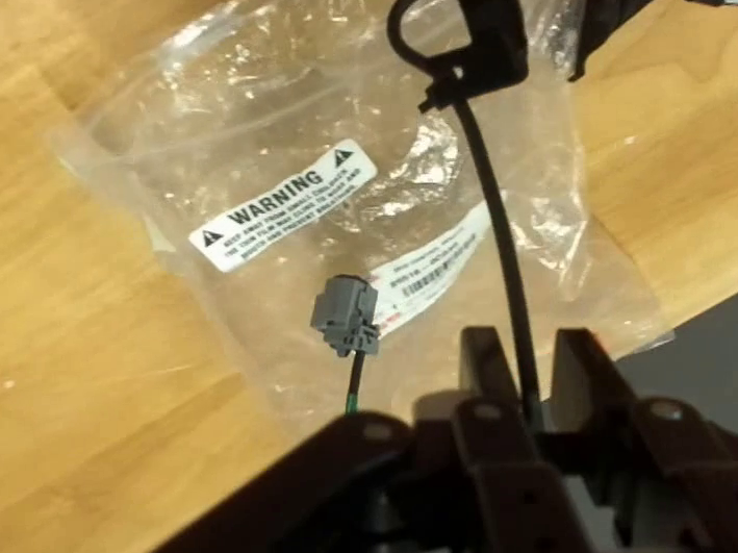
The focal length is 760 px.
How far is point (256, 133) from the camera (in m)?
0.349
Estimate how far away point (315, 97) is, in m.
0.345
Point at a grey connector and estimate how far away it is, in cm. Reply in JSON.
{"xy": [346, 303], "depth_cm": 39.2}
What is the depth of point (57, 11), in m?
0.302
